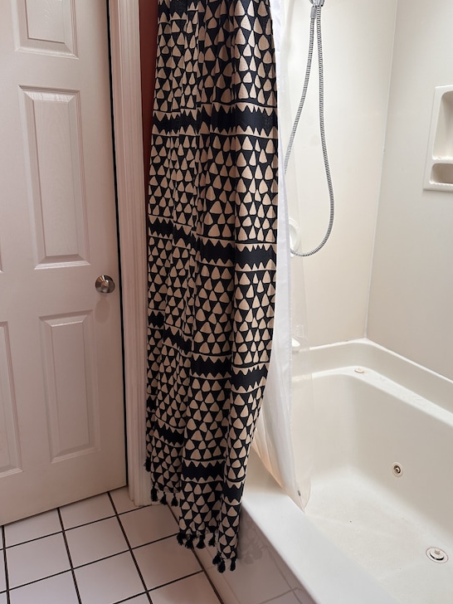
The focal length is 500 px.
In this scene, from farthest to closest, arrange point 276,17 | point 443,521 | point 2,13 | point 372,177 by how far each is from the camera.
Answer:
point 372,177
point 443,521
point 2,13
point 276,17

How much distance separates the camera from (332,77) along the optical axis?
1.82 m

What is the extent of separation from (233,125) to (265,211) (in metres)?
0.20

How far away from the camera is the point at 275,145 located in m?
1.15

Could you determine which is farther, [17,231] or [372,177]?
[372,177]

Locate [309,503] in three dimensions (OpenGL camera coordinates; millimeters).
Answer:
(307, -740, -1849)

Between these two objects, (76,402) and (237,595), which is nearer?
(237,595)

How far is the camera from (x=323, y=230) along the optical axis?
6.48 ft

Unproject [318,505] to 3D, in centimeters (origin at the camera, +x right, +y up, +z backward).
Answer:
(34, -75, -184)

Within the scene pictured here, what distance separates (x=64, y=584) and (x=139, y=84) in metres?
1.59

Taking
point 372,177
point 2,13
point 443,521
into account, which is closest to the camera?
point 2,13

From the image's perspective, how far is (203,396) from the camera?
4.22ft

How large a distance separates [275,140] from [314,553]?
0.96m

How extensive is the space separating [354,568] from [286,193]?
2.89ft

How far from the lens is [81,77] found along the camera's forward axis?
1583 millimetres

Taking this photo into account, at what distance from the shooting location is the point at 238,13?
1057 millimetres

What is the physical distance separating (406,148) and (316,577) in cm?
150

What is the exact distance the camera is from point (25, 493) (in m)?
1.85

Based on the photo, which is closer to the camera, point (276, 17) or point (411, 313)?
point (276, 17)

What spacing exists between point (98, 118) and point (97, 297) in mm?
602

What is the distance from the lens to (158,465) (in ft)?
5.52

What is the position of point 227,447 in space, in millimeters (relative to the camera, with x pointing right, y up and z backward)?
(4, -366, -1270)

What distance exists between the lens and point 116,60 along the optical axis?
155 centimetres
